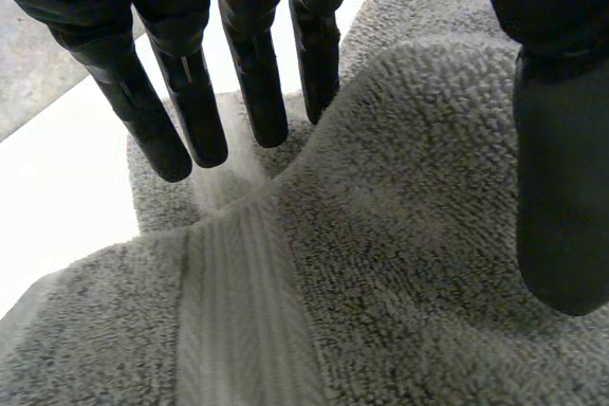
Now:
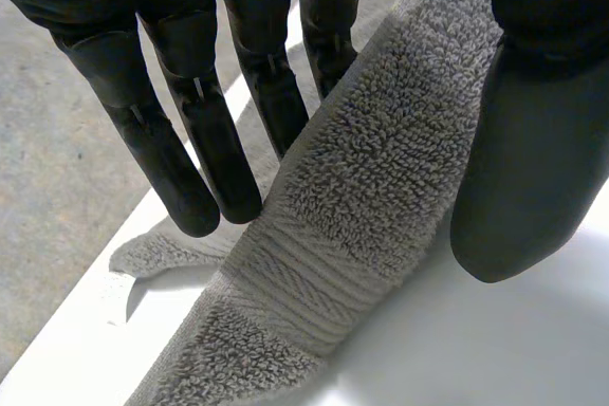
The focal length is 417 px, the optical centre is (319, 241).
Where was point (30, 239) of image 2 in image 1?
out of view
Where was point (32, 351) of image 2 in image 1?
out of view
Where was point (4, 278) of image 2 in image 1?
out of view
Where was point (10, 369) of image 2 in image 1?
out of view
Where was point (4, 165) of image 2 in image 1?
out of view
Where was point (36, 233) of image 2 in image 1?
out of view
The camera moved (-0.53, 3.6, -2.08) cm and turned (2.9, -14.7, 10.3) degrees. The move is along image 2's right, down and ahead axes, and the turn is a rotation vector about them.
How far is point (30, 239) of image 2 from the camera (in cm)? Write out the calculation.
Match in image 1: out of view, so can't triangulate
Estimated depth ≈ 56.0 cm
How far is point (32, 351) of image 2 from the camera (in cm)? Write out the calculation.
Match in image 1: out of view, so can't triangulate
Estimated depth ≈ 54.6 cm
